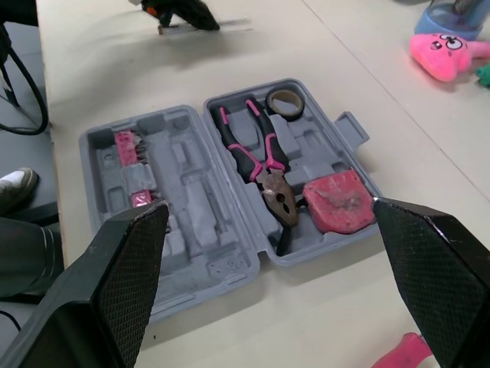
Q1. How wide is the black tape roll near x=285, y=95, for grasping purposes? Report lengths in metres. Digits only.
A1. 0.044

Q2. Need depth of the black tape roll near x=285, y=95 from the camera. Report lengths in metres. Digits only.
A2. 0.348

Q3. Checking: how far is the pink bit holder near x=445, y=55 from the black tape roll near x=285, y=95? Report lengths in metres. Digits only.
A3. 0.219

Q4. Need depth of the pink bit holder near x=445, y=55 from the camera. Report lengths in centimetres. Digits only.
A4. 37.9

